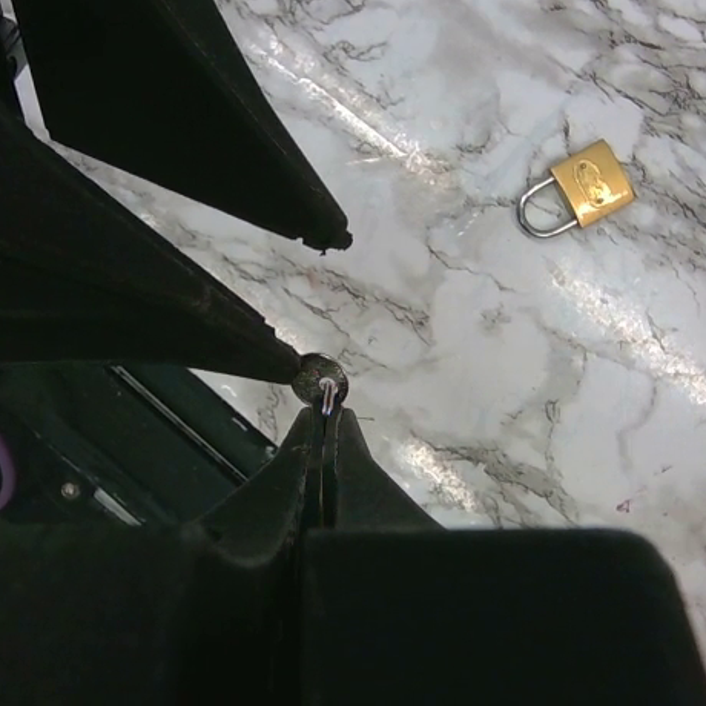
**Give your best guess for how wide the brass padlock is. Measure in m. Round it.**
0.04

